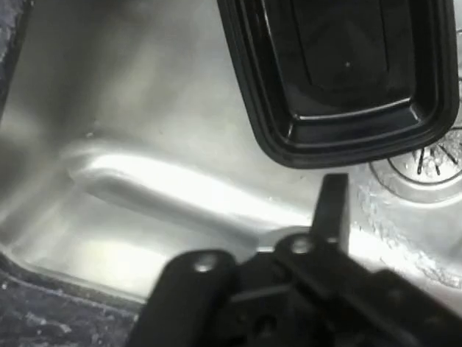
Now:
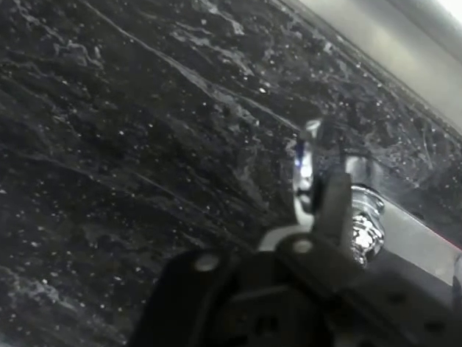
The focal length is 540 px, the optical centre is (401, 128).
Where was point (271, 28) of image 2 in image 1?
[90, 319]
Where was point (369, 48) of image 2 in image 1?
hidden
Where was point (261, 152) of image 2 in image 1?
out of view
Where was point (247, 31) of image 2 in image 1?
[73, 327]
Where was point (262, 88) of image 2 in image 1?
out of view
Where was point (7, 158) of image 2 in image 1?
out of view
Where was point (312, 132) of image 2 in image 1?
out of view
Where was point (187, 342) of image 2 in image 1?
on the gripper
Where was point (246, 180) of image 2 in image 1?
out of view
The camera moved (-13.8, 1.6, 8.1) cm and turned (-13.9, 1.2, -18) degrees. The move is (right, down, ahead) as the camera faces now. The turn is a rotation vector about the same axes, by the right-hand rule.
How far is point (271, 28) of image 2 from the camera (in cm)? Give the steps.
Same point in image 1: (90, 319)
Lens distortion: small
With the camera's turn undone = (90, 319) rotated by (13.9, -1.2, 18) degrees = (62, 81)
Disparity in x = 62 - 271 = -209 px
Pixels from centre = 62 - 401 = -339 px
Depth = (focal length * move right - pixels from centre * move ahead) / disparity = (540 * (-13.8) - (-339) * 8.1) / (-209) = (-7452 - (-2745.9)) / (-209) = -4706.1 / (-209) = 22.5 cm
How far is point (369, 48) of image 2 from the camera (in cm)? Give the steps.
Same point in image 1: hidden, so can't triangulate
Depth: about 25.4 cm
